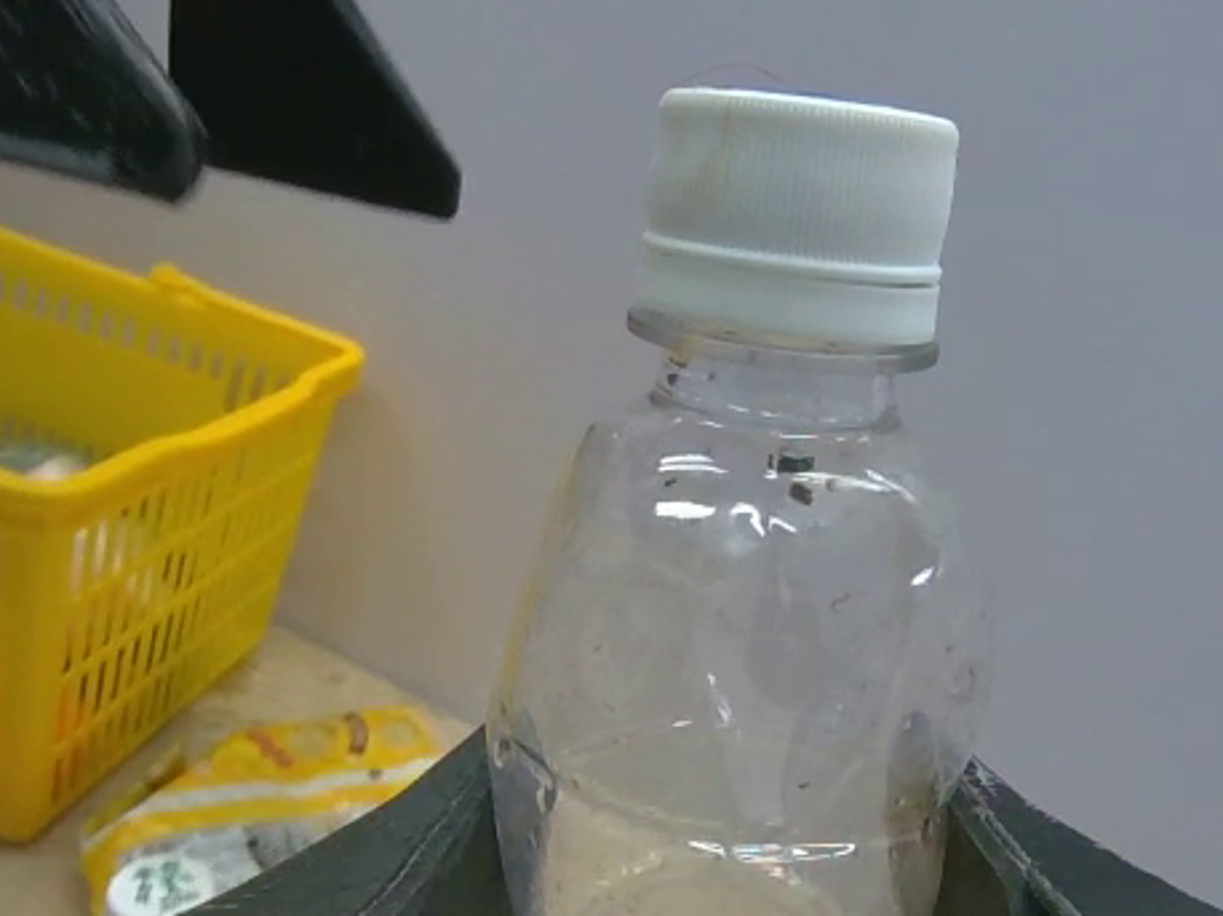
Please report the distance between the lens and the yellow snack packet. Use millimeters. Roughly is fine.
~568 mm.

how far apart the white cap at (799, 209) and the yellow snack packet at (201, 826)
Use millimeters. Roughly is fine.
~577 mm.

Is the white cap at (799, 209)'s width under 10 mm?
No.

